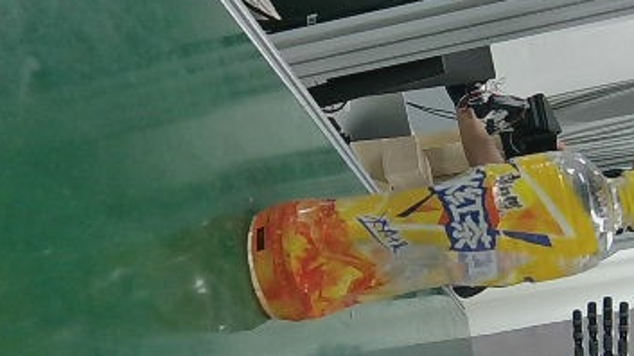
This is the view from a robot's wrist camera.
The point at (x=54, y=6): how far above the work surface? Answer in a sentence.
Its height is 0 mm.

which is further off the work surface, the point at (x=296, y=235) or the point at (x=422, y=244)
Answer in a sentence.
The point at (x=422, y=244) is higher.

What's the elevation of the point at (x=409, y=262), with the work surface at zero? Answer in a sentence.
It's 84 mm up.

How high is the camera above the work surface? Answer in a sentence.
It's 143 mm up.

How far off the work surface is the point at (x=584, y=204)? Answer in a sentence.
Its height is 177 mm.

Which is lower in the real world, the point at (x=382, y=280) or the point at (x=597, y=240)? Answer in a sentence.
It's the point at (x=382, y=280).

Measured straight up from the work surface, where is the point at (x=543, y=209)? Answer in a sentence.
It's 156 mm up.

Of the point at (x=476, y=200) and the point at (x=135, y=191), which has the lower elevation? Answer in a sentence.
It's the point at (x=135, y=191).

